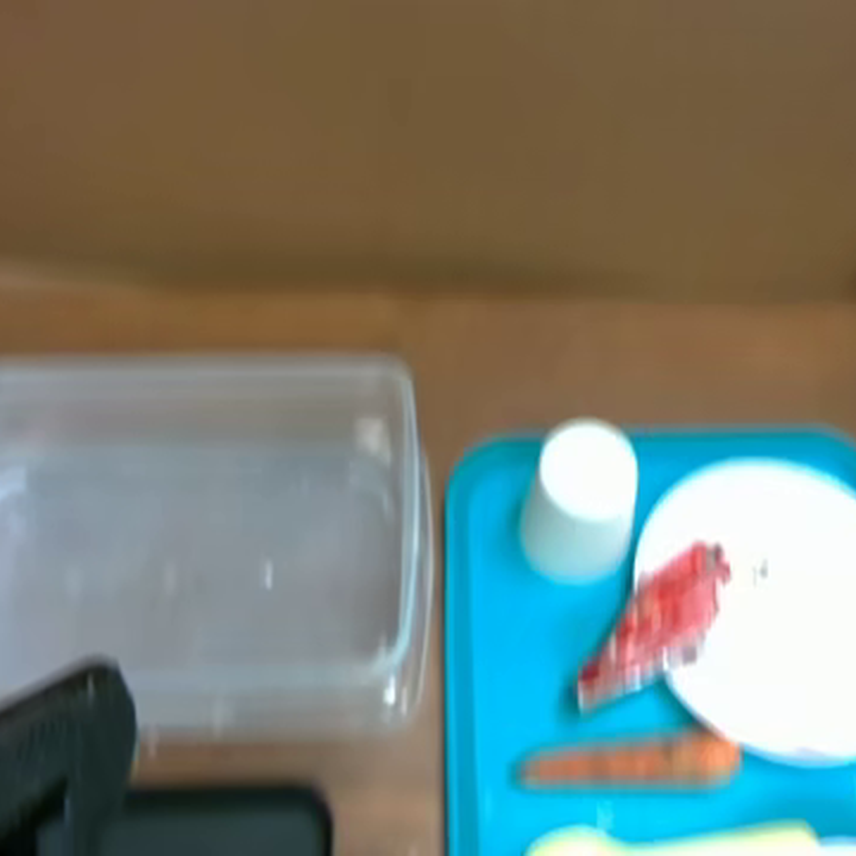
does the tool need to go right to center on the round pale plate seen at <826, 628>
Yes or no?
yes
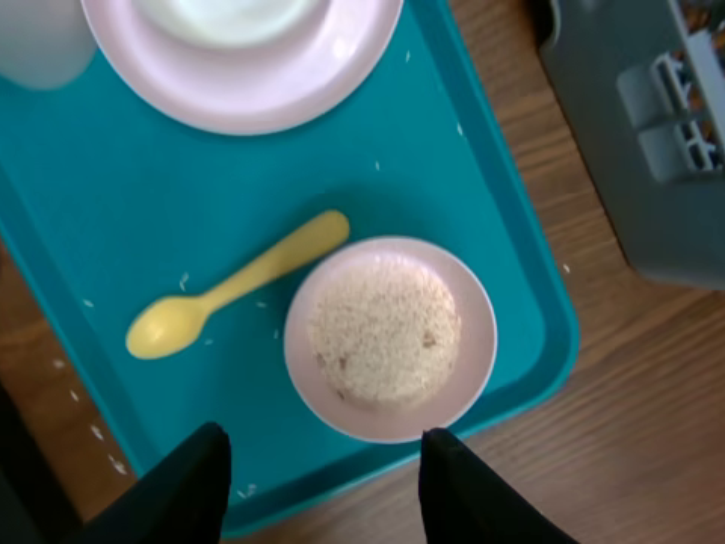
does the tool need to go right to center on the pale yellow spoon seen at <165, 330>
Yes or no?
no
